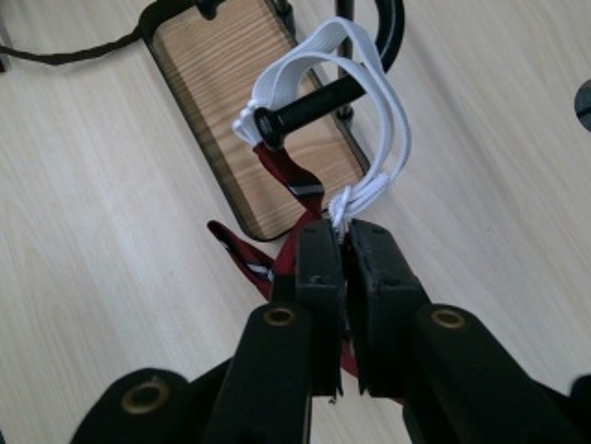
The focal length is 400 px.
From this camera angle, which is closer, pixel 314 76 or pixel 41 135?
pixel 314 76

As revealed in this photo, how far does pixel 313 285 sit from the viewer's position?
0.249 feet

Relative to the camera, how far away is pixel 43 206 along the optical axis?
31.6cm

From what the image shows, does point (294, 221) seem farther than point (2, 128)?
No

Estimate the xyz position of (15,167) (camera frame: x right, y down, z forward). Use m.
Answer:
(-0.223, -0.044, 0.321)

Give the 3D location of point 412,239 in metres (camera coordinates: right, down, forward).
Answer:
(0.088, 0.013, 0.301)

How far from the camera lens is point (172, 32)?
31.8 centimetres

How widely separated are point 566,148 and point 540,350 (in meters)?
0.153

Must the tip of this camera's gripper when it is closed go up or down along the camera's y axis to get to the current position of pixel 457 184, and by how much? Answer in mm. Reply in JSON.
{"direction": "up", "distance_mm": 35}

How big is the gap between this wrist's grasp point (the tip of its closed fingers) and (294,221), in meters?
0.186

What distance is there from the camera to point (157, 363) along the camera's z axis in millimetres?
299

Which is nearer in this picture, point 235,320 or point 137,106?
point 235,320

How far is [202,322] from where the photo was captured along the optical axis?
11.85 inches

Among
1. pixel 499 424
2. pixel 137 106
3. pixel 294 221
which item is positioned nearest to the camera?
pixel 499 424

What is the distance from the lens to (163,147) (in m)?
0.317

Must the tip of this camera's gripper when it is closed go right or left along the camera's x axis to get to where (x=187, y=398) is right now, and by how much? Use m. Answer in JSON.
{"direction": "left", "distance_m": 0.025}

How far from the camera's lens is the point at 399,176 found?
306 mm

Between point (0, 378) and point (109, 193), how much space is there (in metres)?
0.160

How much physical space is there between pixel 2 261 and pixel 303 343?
33.9 centimetres

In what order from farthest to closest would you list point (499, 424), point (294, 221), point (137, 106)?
point (137, 106) > point (294, 221) > point (499, 424)

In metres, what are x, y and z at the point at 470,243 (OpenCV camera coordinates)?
(0.131, 0.016, 0.298)

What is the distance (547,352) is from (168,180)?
310 millimetres

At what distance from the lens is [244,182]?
0.302 meters

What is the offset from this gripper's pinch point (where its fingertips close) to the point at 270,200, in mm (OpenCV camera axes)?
(-29, -22, 188)

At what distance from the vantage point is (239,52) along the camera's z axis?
1.026ft

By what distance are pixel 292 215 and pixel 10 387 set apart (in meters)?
0.248

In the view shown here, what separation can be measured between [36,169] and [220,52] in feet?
0.569
